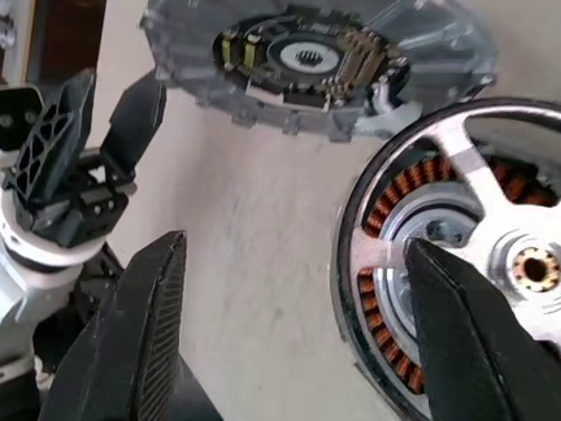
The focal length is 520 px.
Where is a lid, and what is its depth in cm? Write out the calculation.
Pixel: (326, 44)
Opposite edges: (141, 26), (495, 65)
Span in the image = sqrt((495 - 141)^2 + (65 - 26)^2) = 356 px
Real span: about 9.2 cm
Distance = focal length * real span / span in the image = 520 * 9.2 / 356 = 13.4 cm
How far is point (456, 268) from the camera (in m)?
0.087
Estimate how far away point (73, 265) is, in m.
0.297
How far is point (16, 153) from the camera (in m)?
0.291
